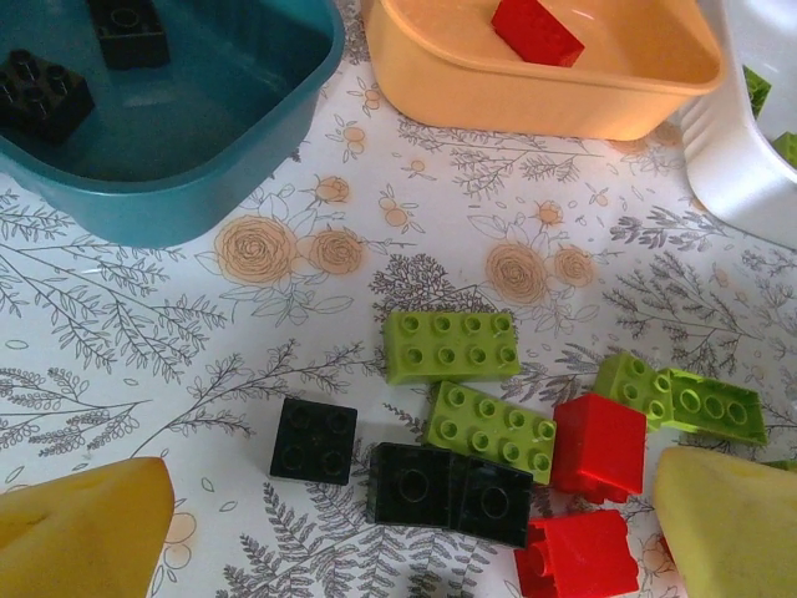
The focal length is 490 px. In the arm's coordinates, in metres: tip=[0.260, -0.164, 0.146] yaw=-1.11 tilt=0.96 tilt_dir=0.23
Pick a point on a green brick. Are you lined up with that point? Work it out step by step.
Green brick: pixel (471, 422)
Spot straight below the gripper: (318, 514)
Offset right in the image ≈ 0.068 m
Offset up in the image ≈ 0.040 m
Image right, in the arm's axes = (cos(yaw), sin(yaw)) = (cos(-1.11), sin(-1.11)) = (0.445, -0.896)
Image up, in the arm's axes = (-sin(yaw), cos(yaw)) = (0.896, 0.445)
Move = offset right * image right + offset up * image up = 0.068 * (0.445, -0.896) + 0.040 * (0.896, 0.445) = (0.066, -0.043) m
Target = tip + move = (0.260, -0.164) + (0.066, -0.043) = (0.326, -0.207) m
Length of the move = sqrt(0.066^2 + (-0.043)^2) = 0.079 m
Lined up (within 0.02 m)? 0.079 >= 0.02, so no
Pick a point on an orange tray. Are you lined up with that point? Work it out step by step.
Orange tray: pixel (651, 56)
Spot straight below the gripper: (318, 514)
Offset right in the image ≈ 0.231 m
Offset up in the image ≈ 0.324 m
Image right, in the arm's axes = (cos(yaw), sin(yaw)) = (cos(-1.11), sin(-1.11)) = (0.445, -0.896)
Image up, in the arm's axes = (-sin(yaw), cos(yaw)) = (0.896, 0.445)
Move = offset right * image right + offset up * image up = 0.231 * (0.445, -0.896) + 0.324 * (0.896, 0.445) = (0.393, -0.063) m
Target = tip + move = (0.260, -0.164) + (0.393, -0.063) = (0.653, -0.227) m
Length of the move = sqrt(0.393^2 + (-0.063)^2) = 0.398 m
Lined up (within 0.02 m)? 0.398 >= 0.02, so no
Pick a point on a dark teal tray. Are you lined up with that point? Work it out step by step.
Dark teal tray: pixel (178, 140)
Spot straight below the gripper: (318, 514)
Offset right in the image ≈ -0.088 m
Offset up in the image ≈ 0.181 m
Image right, in the arm's axes = (cos(yaw), sin(yaw)) = (cos(-1.11), sin(-1.11)) = (0.445, -0.896)
Image up, in the arm's axes = (-sin(yaw), cos(yaw)) = (0.896, 0.445)
Move = offset right * image right + offset up * image up = -0.088 * (0.445, -0.896) + 0.181 * (0.896, 0.445) = (0.123, 0.159) m
Target = tip + move = (0.260, -0.164) + (0.123, 0.159) = (0.383, -0.005) m
Length of the move = sqrt(0.123^2 + 0.159^2) = 0.201 m
Lined up (within 0.02 m)? 0.201 >= 0.02, so no
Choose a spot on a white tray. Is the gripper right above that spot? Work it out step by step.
White tray: pixel (740, 177)
Spot straight below the gripper: (318, 514)
Offset right in the image ≈ 0.260 m
Offset up in the image ≈ 0.202 m
Image right, in the arm's axes = (cos(yaw), sin(yaw)) = (cos(-1.11), sin(-1.11)) = (0.445, -0.896)
Image up, in the arm's axes = (-sin(yaw), cos(yaw)) = (0.896, 0.445)
Move = offset right * image right + offset up * image up = 0.260 * (0.445, -0.896) + 0.202 * (0.896, 0.445) = (0.297, -0.143) m
Target = tip + move = (0.260, -0.164) + (0.297, -0.143) = (0.557, -0.307) m
Length of the move = sqrt(0.297^2 + (-0.143)^2) = 0.330 m
Lined up (within 0.02 m)? 0.330 >= 0.02, so no
